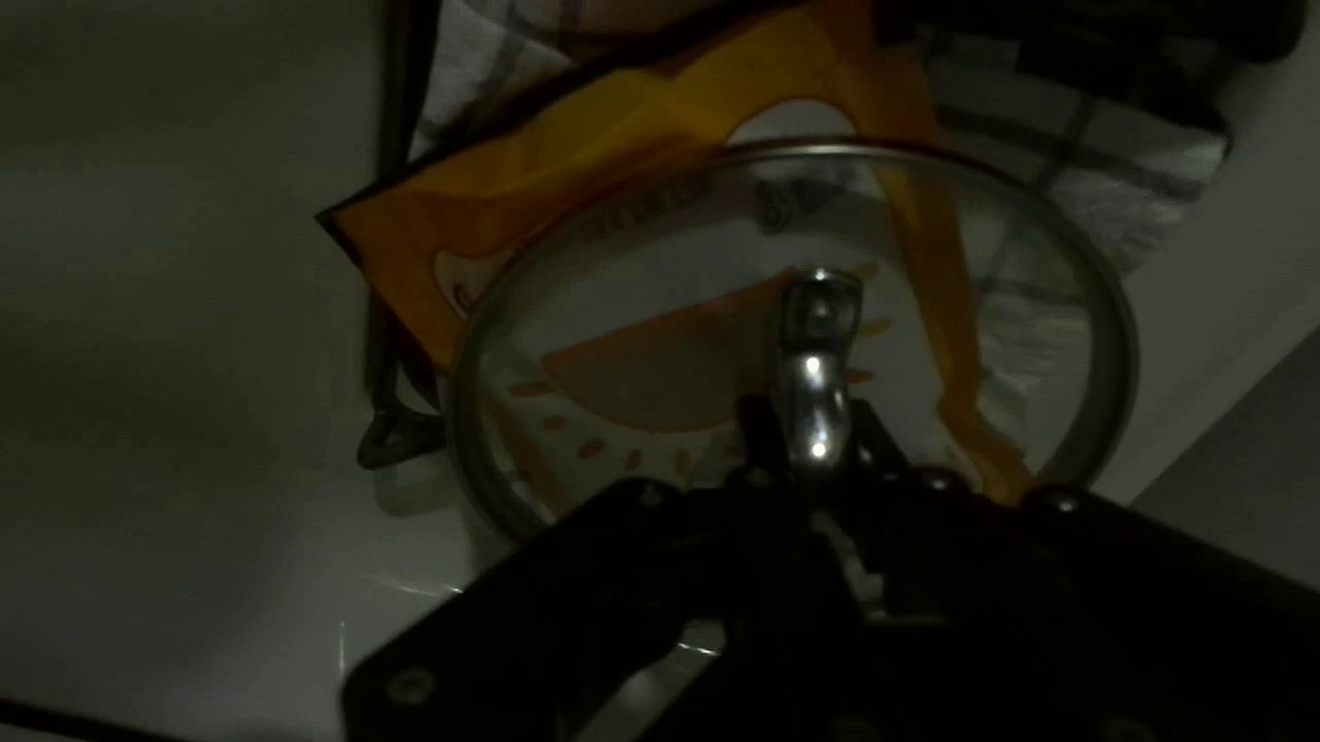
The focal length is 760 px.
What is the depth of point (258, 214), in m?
0.255
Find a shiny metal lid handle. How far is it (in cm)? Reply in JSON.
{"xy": [815, 382], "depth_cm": 16.0}
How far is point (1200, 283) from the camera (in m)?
0.229
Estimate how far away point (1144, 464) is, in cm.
27.5
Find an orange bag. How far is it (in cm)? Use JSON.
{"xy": [608, 119], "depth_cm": 15.1}
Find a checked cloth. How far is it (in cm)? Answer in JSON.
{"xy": [1124, 175], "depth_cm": 17.5}
